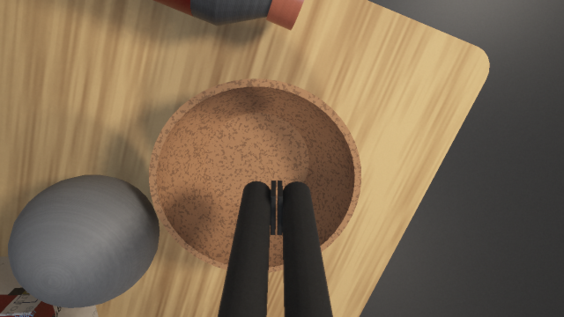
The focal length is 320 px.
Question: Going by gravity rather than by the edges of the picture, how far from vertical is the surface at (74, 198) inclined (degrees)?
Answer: ~26 deg

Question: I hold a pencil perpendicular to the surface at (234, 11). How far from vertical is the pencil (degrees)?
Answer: ~60 deg

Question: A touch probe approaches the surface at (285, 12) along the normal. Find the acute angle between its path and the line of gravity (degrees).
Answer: ~42 deg

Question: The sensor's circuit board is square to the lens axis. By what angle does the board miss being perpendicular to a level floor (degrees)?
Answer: ~70 deg

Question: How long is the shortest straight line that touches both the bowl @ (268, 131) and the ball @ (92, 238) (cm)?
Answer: ~0.9 centimeters

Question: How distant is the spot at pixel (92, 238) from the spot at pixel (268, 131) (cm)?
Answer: ~10.6 centimeters

